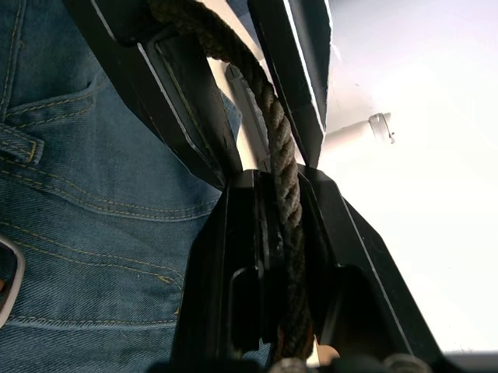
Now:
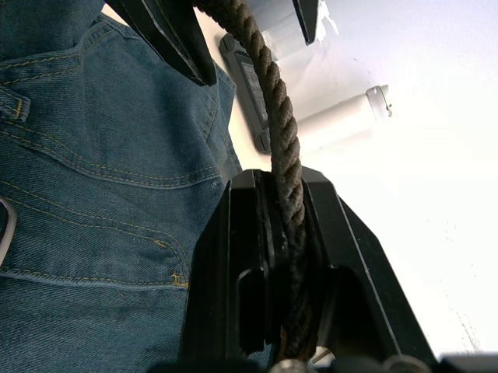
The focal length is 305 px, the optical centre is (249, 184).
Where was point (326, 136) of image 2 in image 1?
[329, 161]
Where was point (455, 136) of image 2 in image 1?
[457, 165]
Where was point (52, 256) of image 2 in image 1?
[58, 300]
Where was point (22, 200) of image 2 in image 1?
[31, 243]
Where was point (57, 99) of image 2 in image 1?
[69, 137]
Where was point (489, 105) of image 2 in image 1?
[490, 135]
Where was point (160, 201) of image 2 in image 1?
[165, 236]
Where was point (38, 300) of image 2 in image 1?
[41, 347]
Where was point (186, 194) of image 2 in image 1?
[191, 227]
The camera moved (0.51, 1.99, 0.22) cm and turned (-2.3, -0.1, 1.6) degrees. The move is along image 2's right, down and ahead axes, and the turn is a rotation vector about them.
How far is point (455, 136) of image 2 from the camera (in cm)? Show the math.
Same point in image 1: (457, 165)
Lens distortion: small
Corrected for the turn = (457, 165) rotated by (2.3, 0.1, -1.6) degrees = (458, 147)
Parallax in y = 147 - 136 = 11 px
Pixels from centre = 147 - 184 = -37 px
Depth = (focal length * move down - pixels from centre * move ahead) / parallax = (305 * 1.99 - (-37) * 0.22) / 11 = (606.95 - (-8.14)) / 11 = 615.09 / 11 = 55.9 cm
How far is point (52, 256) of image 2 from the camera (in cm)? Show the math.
Same point in image 1: (58, 300)
Lens distortion: small
Corrected for the turn = (58, 300) rotated by (2.3, 0.1, -1.6) degrees = (65, 291)
Parallax in y = 291 - 256 = 35 px
Pixels from centre = 291 - 184 = 107 px
Depth = (focal length * move down - pixels from centre * move ahead) / parallax = (305 * 1.99 - 107 * 0.22) / 35 = (606.95 - 23.54) / 35 = 583.41 / 35 = 16.7 cm
